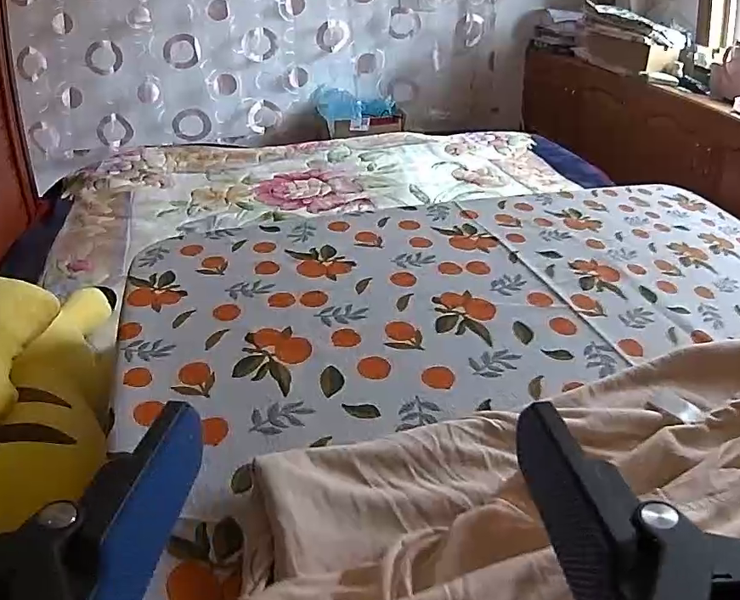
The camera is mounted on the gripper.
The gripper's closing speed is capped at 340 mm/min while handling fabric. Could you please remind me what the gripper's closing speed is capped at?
340 mm/min
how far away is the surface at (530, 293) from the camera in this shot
0.382 m.
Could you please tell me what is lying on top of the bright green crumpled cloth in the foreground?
The crumpled cloth in the foreground is actually beige, not green, and a small clear, shiny item seems to be lying on it.
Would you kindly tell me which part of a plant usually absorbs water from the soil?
The roots usually absorb water from the soil.
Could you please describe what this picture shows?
Two gripper jaws reach over a bed spread with patterned covers and a crumpled beige cloth, with a plush toy on the left, a patterned curtain behind and a cluttered wooden cabinet on the right.
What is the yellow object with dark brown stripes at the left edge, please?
A plush toy
